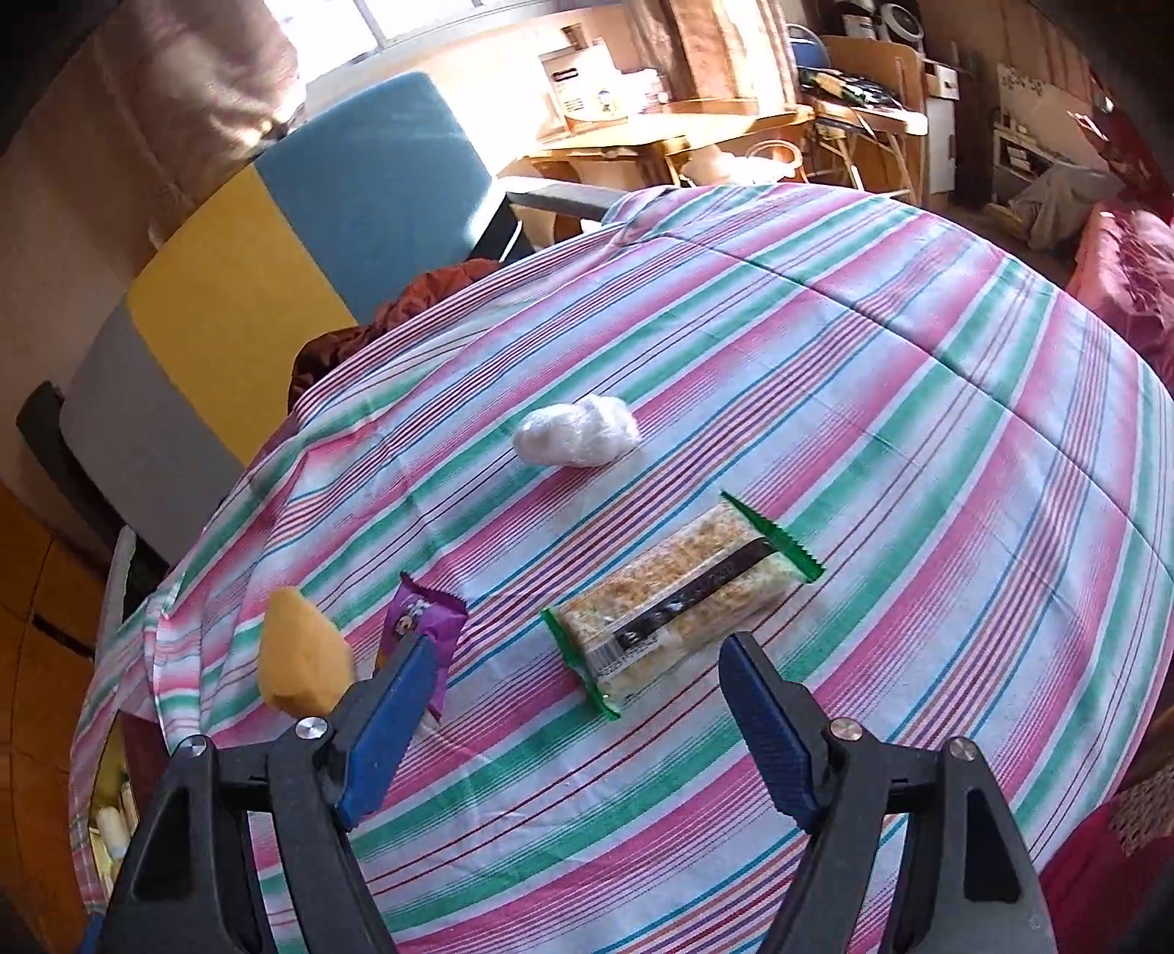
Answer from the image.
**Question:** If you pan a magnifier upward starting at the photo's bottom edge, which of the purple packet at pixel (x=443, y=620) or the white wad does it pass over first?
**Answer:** the purple packet

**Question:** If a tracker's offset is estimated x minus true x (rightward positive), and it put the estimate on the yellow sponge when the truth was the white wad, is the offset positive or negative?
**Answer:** negative

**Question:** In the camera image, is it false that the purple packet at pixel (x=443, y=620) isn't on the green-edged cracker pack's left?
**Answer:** yes

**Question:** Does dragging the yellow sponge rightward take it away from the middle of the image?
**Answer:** no

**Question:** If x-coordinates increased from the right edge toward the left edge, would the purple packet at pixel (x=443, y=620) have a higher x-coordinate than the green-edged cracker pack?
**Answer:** yes

